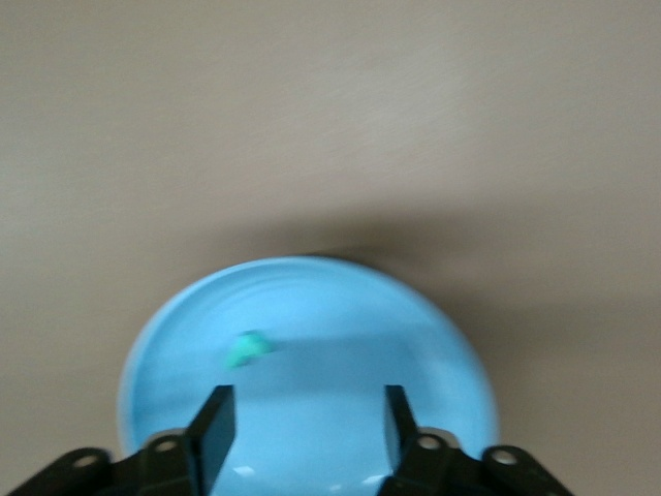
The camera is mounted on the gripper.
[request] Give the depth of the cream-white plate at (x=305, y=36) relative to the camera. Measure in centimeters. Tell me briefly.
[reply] This photo doesn't show any cream-white plate.
[request] Now find how far the spot at (x=314, y=218) is from the spot at (x=488, y=177). Measure in centimeters. Tell me briefly.
[reply] Around 9 centimeters, point to point.
